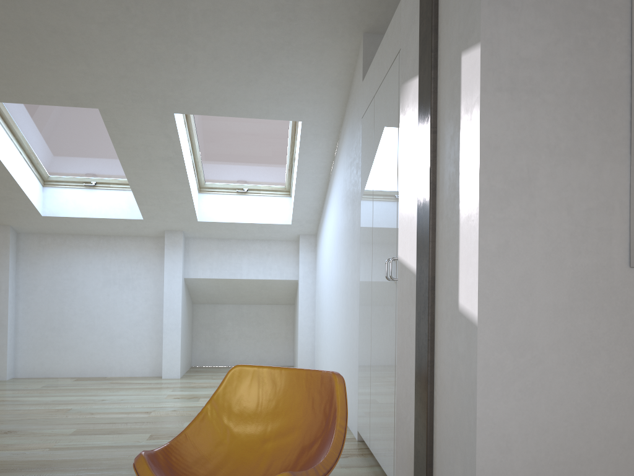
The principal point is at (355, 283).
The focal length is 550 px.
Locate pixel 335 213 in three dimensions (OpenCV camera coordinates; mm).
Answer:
(-176, -645, 5061)

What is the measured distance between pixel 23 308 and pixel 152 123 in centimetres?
312

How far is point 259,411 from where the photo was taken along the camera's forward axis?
7.39 feet

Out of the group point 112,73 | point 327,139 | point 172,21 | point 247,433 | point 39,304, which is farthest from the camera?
point 39,304

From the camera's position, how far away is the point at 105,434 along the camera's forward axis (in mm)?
3900

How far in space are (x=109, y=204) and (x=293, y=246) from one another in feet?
6.98

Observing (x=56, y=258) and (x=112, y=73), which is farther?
(x=56, y=258)

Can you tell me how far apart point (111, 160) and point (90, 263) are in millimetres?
1354

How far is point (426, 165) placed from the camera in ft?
5.46

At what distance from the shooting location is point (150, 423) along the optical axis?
13.9 ft

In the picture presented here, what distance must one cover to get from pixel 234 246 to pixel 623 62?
18.8 feet

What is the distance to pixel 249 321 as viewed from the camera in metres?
7.52

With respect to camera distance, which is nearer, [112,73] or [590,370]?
[590,370]

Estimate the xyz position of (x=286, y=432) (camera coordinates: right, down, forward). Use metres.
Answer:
(-0.27, 0.59, 2.19)

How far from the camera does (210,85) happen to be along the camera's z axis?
426 cm

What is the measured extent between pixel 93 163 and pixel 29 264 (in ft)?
5.05

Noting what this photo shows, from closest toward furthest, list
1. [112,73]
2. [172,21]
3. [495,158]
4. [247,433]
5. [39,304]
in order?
1. [495,158]
2. [247,433]
3. [172,21]
4. [112,73]
5. [39,304]

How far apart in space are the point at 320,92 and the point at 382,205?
67.9 inches

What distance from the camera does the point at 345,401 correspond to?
2079mm

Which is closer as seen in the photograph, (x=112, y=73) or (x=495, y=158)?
(x=495, y=158)

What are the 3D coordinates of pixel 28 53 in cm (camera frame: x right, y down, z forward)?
(-231, -163, 389)

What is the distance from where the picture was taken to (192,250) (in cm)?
659

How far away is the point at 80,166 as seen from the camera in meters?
5.81
